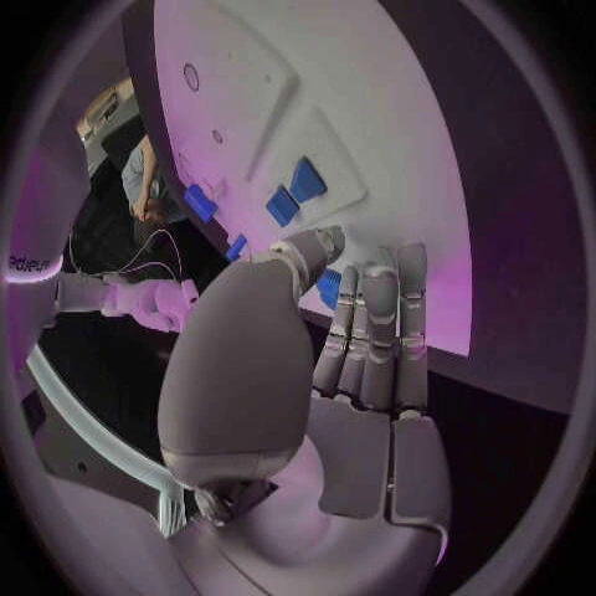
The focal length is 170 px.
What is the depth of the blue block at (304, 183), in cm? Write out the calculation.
Physical span: about 1.8 cm
Edges: (295, 170), (313, 196)
Apparent span = sqrt((313 - 295)^2 + (196 - 170)^2) = 32 px
Distance from the camera = focal length * physical span / apparent span = 170 * 1.8 / 32 = 9.6 cm
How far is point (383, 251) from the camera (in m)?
0.12
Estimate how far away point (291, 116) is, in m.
0.08
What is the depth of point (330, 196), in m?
0.10
